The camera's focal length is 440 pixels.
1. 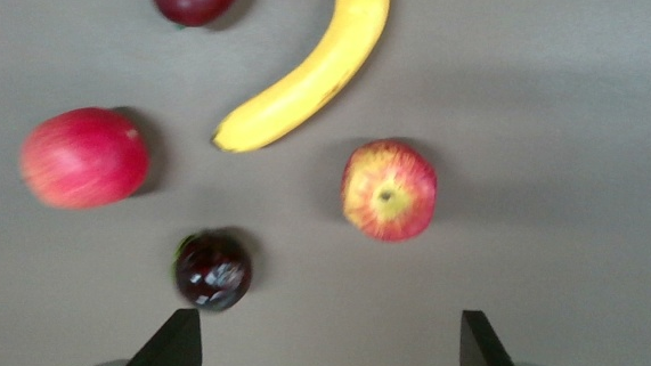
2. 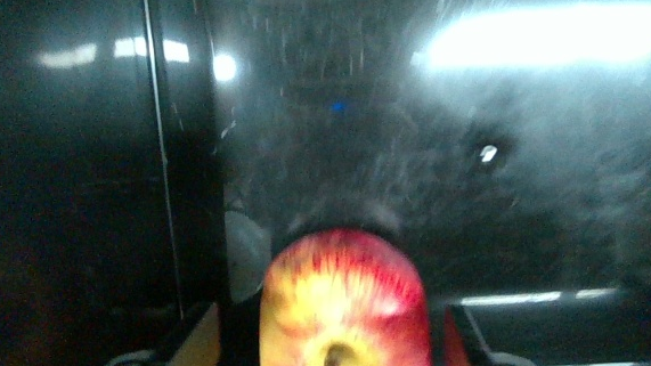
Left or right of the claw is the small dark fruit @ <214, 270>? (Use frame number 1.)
Left.

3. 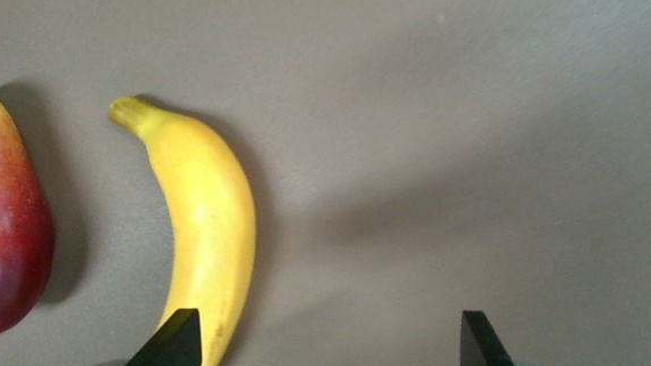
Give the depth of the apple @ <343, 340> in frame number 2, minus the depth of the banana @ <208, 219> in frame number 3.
-5.7 centimetres.

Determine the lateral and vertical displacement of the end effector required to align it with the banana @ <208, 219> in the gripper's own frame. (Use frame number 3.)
5.9 centimetres to the left / 3.4 centimetres up.

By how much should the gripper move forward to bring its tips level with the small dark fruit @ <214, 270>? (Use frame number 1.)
16.0 centimetres.

